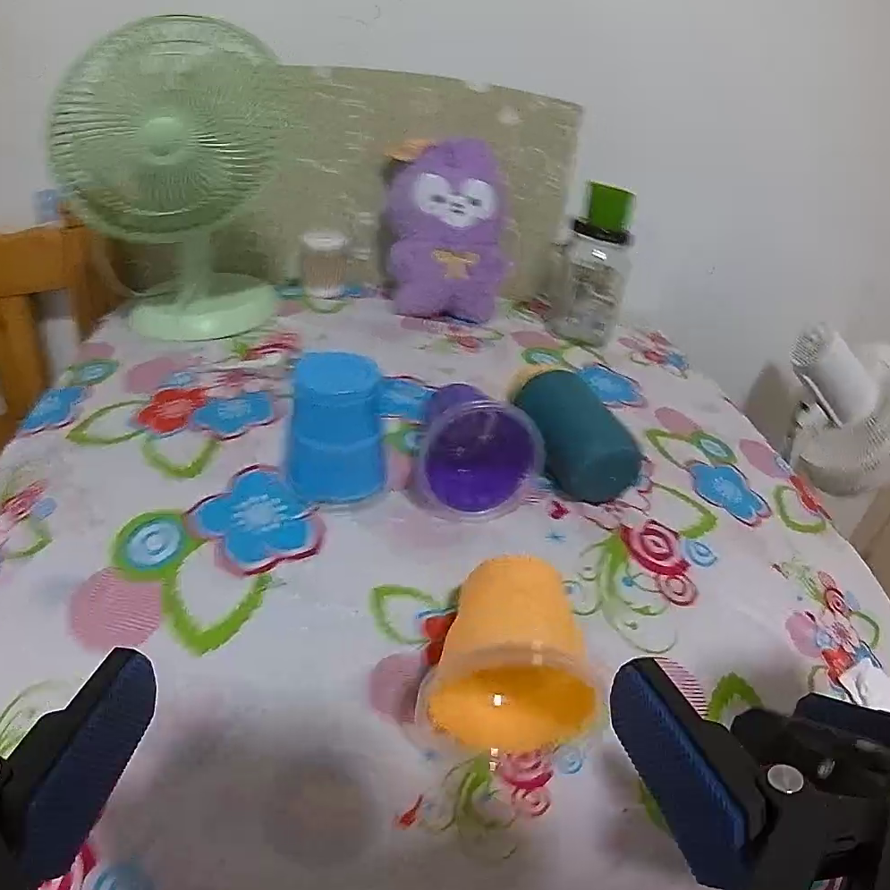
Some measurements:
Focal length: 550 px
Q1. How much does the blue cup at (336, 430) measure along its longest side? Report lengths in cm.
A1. Around 9.2 cm.

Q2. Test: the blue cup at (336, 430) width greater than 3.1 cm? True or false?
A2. True.

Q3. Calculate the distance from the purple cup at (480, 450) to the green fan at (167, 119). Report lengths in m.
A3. Around 0.368 m.

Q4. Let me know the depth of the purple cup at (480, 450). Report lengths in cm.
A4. Around 38.1 cm.

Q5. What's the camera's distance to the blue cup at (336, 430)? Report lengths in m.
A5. Around 0.314 m.

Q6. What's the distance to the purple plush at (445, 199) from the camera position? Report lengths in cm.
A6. Around 54.3 cm.

